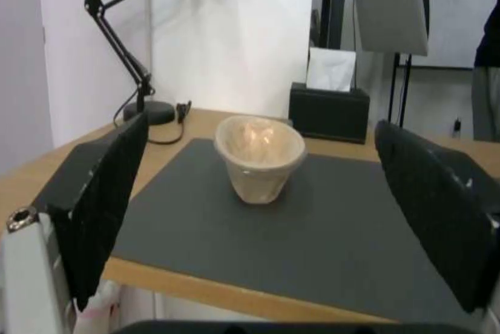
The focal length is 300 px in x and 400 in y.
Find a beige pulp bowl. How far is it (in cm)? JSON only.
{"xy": [261, 151], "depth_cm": 56.3}
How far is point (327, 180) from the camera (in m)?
0.554
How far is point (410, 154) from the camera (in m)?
0.106
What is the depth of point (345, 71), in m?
0.794
